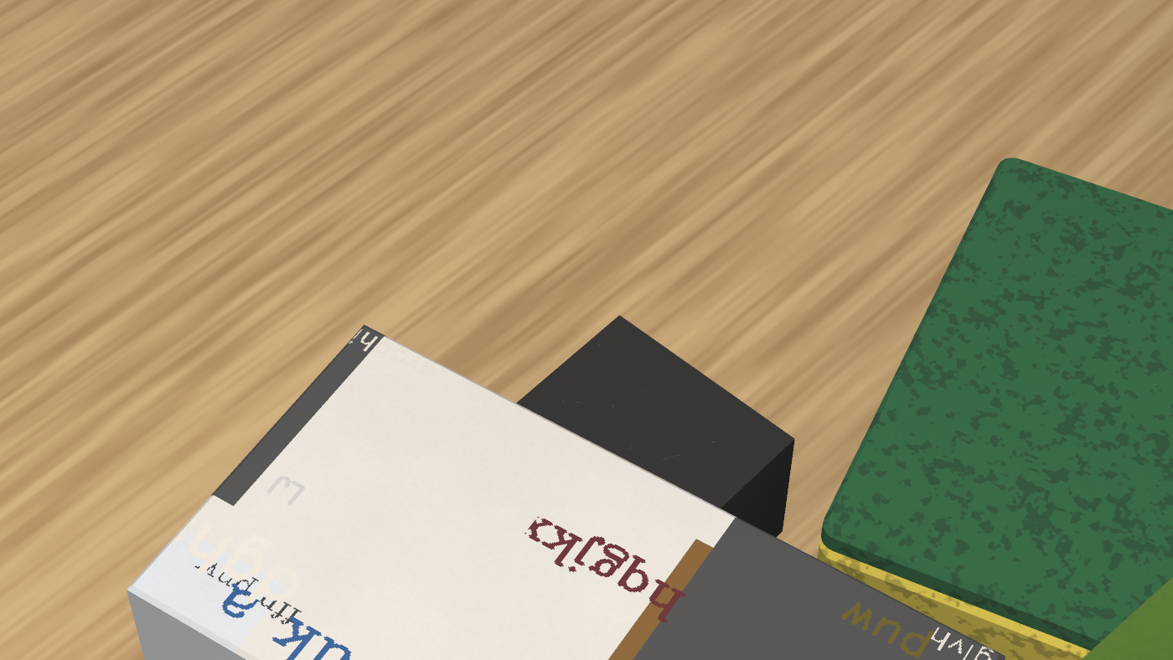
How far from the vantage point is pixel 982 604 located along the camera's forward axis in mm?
432

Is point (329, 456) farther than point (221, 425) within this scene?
No

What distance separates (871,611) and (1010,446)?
0.259 feet

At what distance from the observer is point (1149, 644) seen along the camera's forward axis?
0.879 feet

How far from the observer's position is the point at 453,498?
0.396 m

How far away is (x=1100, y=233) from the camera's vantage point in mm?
484

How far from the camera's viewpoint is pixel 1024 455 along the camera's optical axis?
449 mm

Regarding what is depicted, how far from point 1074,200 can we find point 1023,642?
0.103 metres

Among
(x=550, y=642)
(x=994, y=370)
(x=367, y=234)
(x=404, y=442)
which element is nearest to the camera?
(x=550, y=642)

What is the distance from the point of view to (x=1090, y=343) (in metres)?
0.466

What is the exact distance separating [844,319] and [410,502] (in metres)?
0.151

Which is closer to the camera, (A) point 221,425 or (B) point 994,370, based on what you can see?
(B) point 994,370

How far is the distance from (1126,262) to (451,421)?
0.505ft

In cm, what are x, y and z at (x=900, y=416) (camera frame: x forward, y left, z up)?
(45.4, -6.0, -1.7)

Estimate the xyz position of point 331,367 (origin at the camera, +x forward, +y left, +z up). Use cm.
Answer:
(41.4, 4.5, -0.7)

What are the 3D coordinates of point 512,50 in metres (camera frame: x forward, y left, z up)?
(0.568, 0.018, 0.067)

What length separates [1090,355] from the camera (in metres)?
0.464

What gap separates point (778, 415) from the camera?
500mm

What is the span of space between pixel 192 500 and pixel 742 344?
0.122m

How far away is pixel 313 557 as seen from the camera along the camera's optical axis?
1.275 feet

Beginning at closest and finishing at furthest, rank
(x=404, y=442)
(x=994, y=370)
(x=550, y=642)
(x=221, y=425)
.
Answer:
(x=550, y=642) < (x=404, y=442) < (x=994, y=370) < (x=221, y=425)

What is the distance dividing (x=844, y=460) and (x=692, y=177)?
3.34 inches

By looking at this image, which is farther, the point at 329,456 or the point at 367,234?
the point at 367,234
